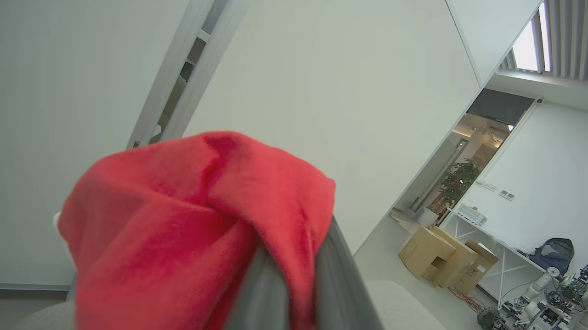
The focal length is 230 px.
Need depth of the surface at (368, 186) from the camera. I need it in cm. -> approximately 86.3 cm
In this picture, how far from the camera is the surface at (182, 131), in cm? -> approximately 49.9 cm
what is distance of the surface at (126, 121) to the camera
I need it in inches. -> approximately 17.5 in
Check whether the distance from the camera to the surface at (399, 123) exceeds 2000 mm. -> no
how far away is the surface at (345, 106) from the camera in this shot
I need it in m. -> approximately 0.636 m
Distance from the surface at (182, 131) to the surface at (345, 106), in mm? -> approximately 432 mm
